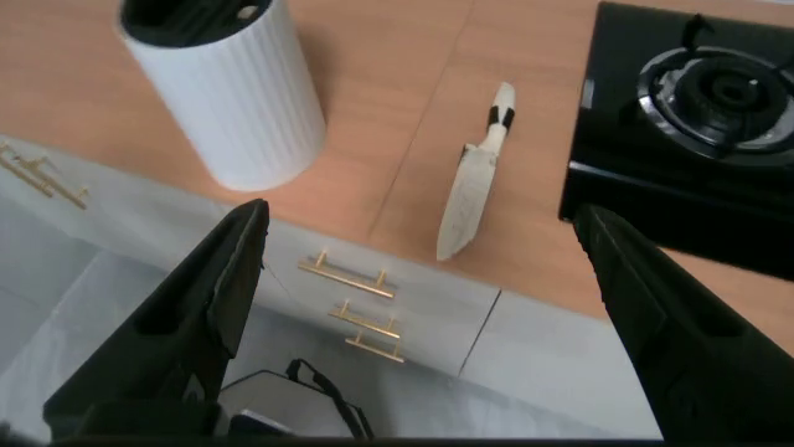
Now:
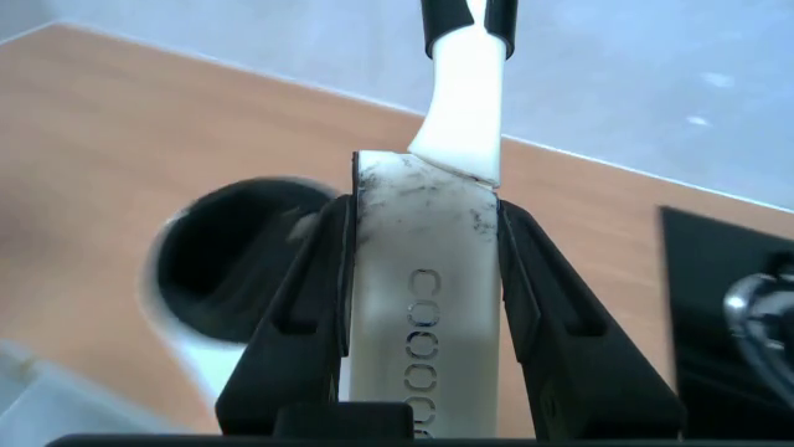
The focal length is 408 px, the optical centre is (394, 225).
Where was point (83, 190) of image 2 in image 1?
[56, 30]
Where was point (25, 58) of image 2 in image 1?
out of view
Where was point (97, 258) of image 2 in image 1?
[82, 81]
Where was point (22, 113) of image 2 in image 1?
out of view
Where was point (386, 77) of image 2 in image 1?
out of view
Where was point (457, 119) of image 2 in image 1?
out of view
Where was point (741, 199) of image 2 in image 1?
out of view
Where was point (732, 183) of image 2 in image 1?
out of view
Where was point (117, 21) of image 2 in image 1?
out of view
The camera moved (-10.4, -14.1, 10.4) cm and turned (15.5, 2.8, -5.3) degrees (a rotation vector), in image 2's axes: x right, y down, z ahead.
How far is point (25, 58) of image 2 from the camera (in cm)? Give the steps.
Same point in image 1: out of view, so can't triangulate
Estimated depth: about 86.8 cm
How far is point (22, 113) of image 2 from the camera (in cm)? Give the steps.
Same point in image 1: out of view, so can't triangulate
Estimated depth: about 79.1 cm
